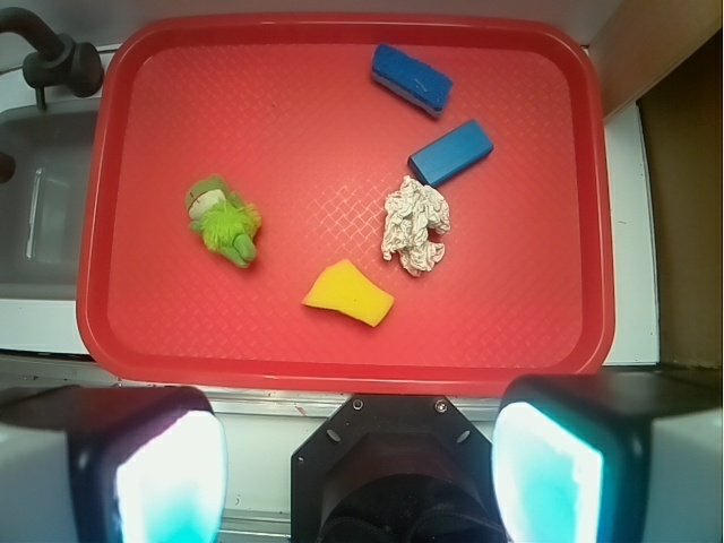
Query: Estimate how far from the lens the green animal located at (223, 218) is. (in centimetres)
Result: 26.5 cm.
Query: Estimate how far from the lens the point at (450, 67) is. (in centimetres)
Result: 30.6 cm.
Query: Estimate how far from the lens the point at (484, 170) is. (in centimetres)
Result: 29.7 cm.
